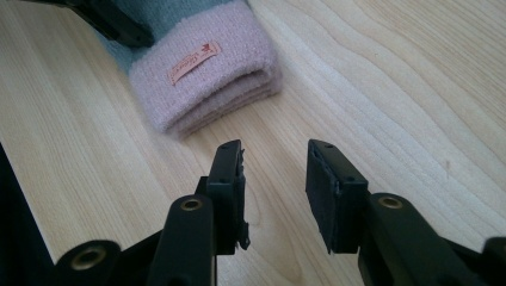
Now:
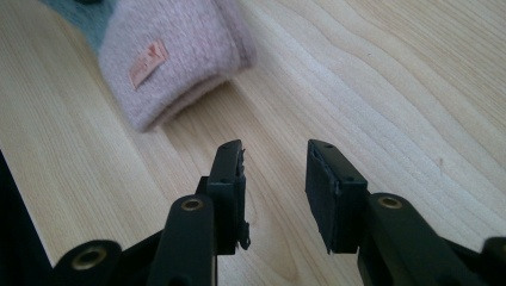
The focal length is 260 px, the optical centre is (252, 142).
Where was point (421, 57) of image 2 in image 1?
[429, 58]
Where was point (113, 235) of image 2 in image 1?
[116, 234]
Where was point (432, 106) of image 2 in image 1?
[439, 108]
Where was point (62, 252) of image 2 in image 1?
[64, 250]
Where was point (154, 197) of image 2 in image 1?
[157, 196]
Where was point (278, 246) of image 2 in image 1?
[282, 247]
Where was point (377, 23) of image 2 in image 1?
[384, 22]
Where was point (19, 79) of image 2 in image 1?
[21, 76]
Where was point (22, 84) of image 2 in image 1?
[24, 81]
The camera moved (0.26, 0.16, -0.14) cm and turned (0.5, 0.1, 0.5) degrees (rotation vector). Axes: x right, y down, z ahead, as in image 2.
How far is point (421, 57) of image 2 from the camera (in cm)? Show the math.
In image 1: (429, 58)
Lens distortion: small
Without the rotation = (429, 58) rotated by (-0.5, -0.1, -0.5) degrees = (427, 59)
Parallax in x = 427 - 421 = 6 px, too small to triangulate
Estimated depth ~ 16.0 cm
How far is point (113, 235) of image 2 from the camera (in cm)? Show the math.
In image 1: (116, 234)
Lens distortion: small
Without the rotation = (116, 234) rotated by (-0.5, -0.1, -0.5) degrees = (116, 238)
Parallax in x = 116 - 113 = 3 px, too small to triangulate
Estimated depth ~ 15.9 cm
